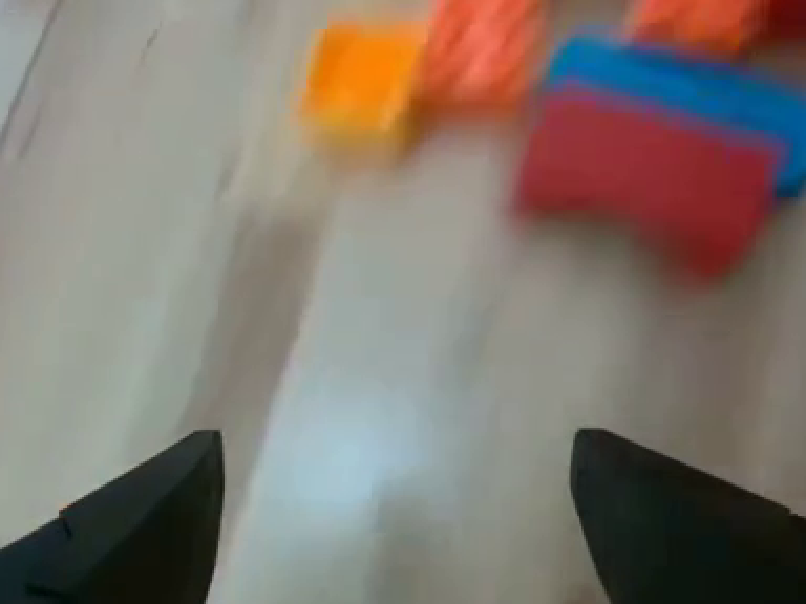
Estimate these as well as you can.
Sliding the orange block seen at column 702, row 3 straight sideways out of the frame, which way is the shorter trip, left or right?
Right.
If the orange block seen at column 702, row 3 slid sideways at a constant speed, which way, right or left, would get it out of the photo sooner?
Right.
